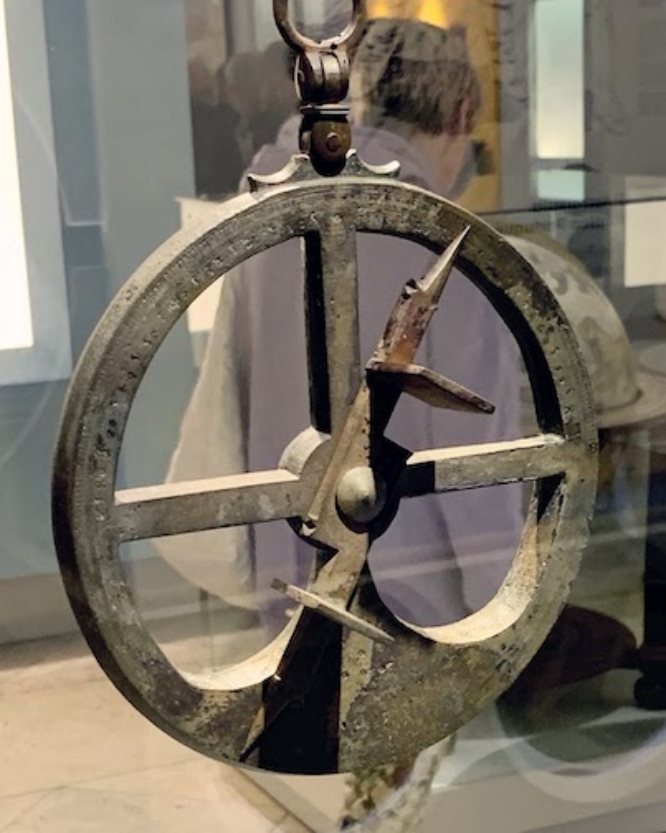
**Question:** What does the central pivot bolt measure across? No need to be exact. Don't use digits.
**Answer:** two centimetres

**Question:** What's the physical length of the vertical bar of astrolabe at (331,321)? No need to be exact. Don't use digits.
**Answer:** seven centimetres

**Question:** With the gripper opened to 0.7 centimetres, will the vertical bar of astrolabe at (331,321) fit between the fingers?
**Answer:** no

